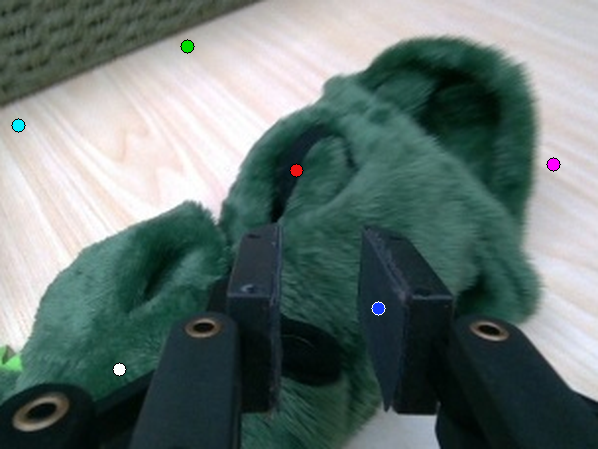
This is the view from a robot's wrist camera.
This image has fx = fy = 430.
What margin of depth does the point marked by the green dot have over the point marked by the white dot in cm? 20.3 cm
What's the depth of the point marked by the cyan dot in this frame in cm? 25.4 cm
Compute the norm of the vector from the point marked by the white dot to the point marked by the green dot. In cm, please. 26.1 cm
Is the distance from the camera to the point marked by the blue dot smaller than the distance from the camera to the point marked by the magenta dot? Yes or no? Yes
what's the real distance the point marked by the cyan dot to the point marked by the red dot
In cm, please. 19.9 cm
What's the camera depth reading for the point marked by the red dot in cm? 16.1 cm
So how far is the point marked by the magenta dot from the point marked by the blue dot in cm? 19.4 cm
